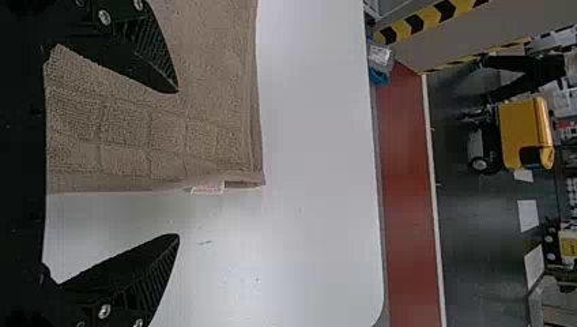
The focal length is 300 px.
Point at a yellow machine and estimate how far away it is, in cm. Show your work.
Position in the image: (520, 150)
Edges: (507, 104), (513, 168)
Apparent size = sqrt((513 - 507)^2 + (168 - 104)^2) = 64 px
Actual size: about 71.0 cm
Depth = focal length * actual size / apparent size = 300 * 71.0 / 64 = 332.8 cm
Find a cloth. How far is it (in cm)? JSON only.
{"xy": [139, 139], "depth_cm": 20.9}
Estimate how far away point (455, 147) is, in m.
3.219
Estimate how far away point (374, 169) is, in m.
0.442
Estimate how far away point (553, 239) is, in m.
6.581
